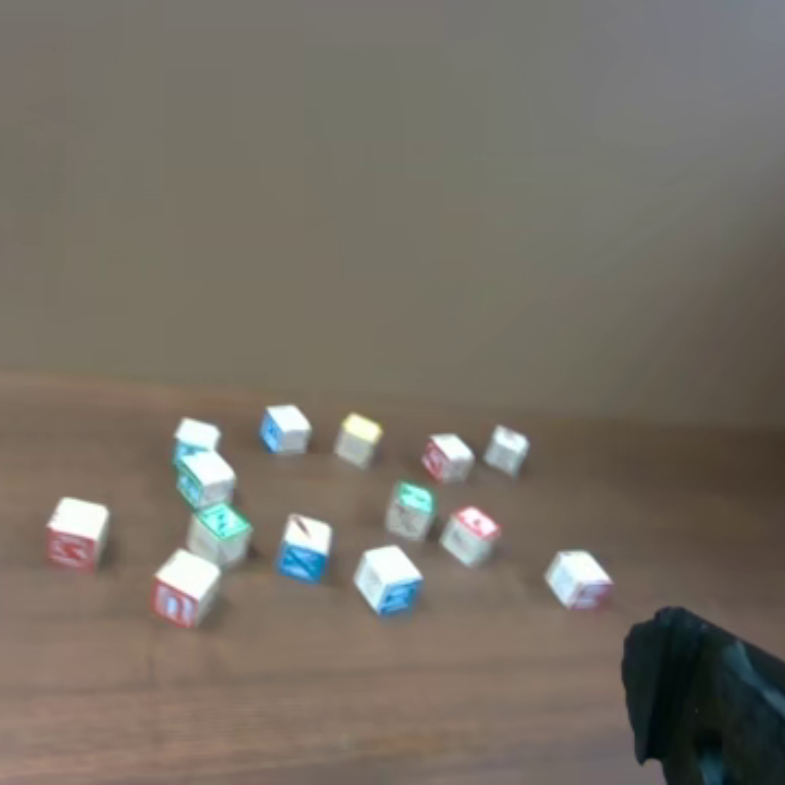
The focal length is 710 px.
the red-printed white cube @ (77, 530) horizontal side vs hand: left
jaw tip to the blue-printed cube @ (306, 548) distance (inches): 15.6
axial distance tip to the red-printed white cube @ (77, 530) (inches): 11.5
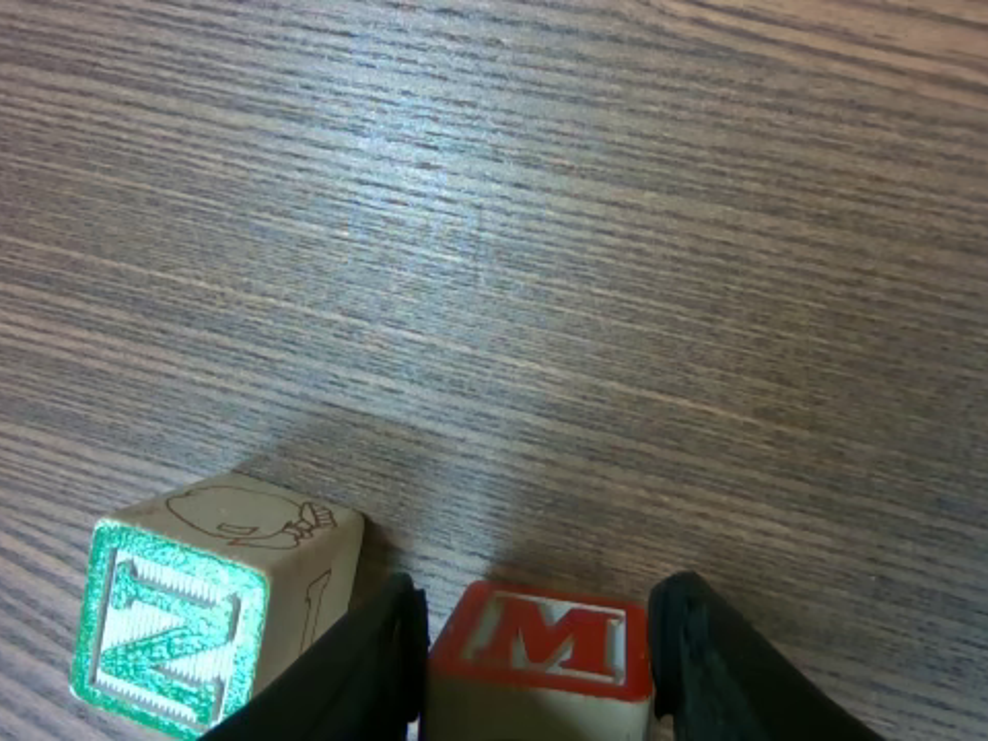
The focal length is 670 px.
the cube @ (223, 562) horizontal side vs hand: left
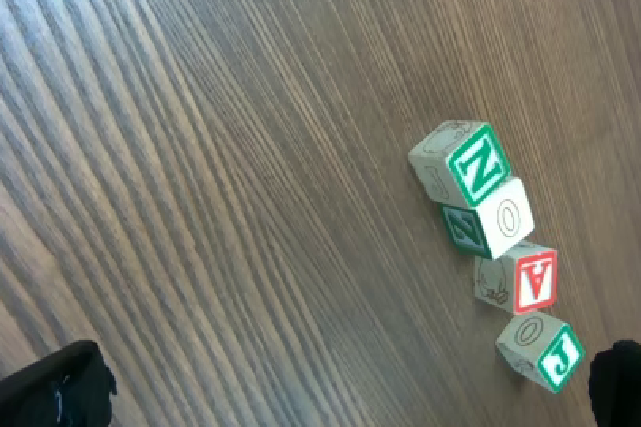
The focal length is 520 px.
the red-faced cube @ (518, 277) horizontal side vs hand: right
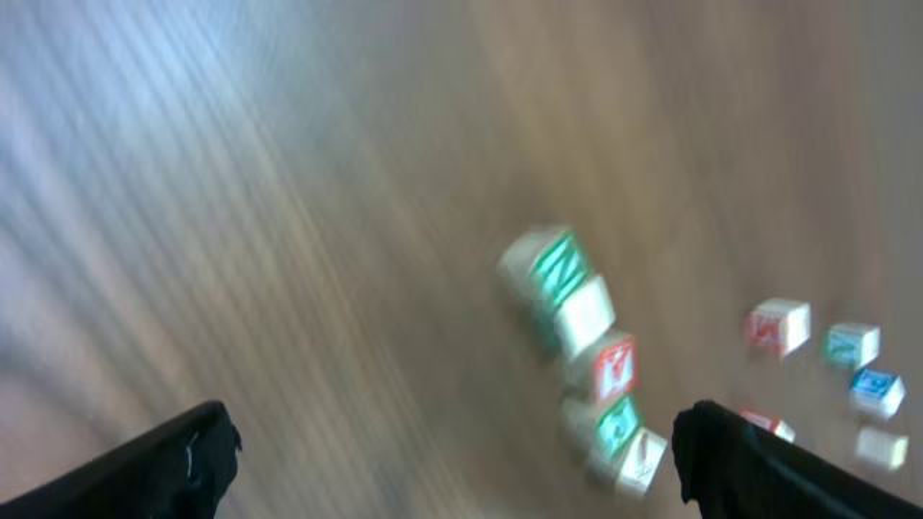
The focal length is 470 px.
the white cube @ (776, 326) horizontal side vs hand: right
